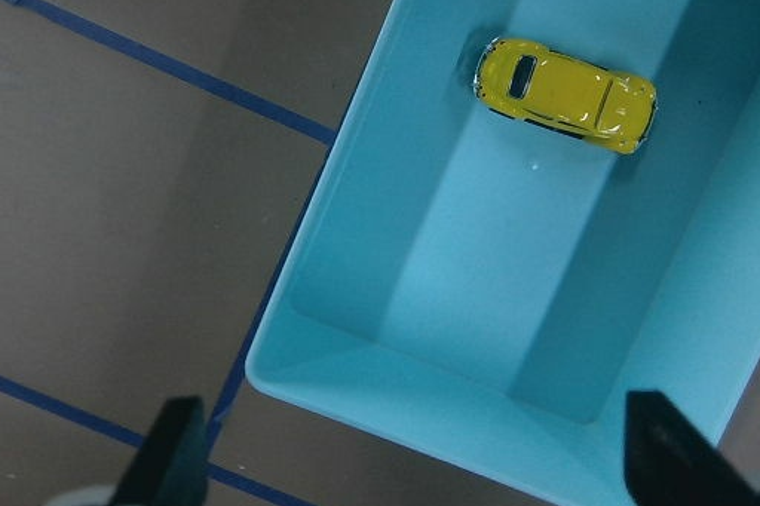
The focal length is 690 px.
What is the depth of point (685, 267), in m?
0.43
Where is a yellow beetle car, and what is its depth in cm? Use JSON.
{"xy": [529, 82], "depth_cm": 40.1}
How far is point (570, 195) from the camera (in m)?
0.44
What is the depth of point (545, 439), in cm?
41.5
